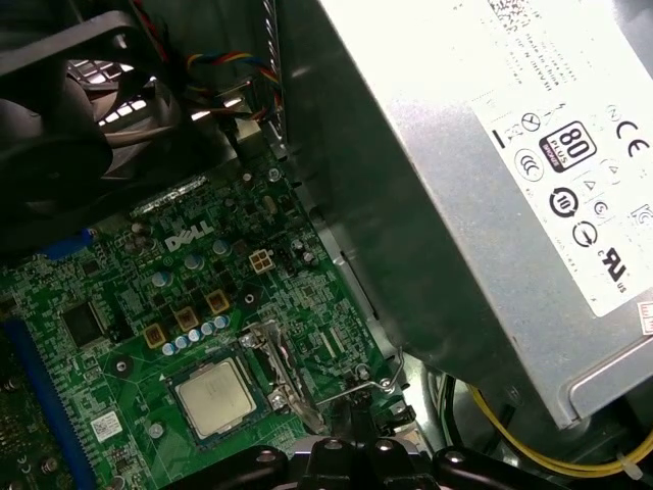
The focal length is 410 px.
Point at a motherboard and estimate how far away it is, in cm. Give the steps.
Position in the image: (191, 336)
Endpoints: (43, 409), (336, 269)
Size in the image = √((336 - 43)² + (409 - 269)²) = 325 px
True size ≈ 16.3 cm
Distance from the camera = focal length · true size / size in the image = 410 · 16.3 / 325 = 20.6 cm
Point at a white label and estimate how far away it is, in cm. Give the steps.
Position in the image: (107, 426)
Endpoints: (95, 432), (118, 420)
Size in the image = √((118 - 95)² + (432 - 420)²) = 26 px
True size ≈ 1.3 cm
Distance from the camera = focal length · true size / size in the image = 410 · 1.3 / 26 = 20.5 cm
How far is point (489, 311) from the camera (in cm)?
8.7
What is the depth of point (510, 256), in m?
0.087
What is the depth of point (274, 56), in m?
0.152
